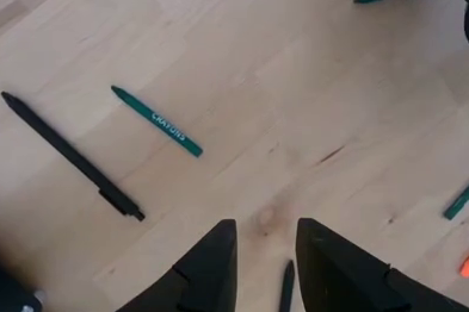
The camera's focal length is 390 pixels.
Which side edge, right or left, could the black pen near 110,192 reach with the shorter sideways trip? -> Left.
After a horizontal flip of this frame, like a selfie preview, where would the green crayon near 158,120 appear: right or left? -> Right.
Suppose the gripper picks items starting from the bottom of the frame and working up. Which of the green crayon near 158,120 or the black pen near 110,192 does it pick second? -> The green crayon.
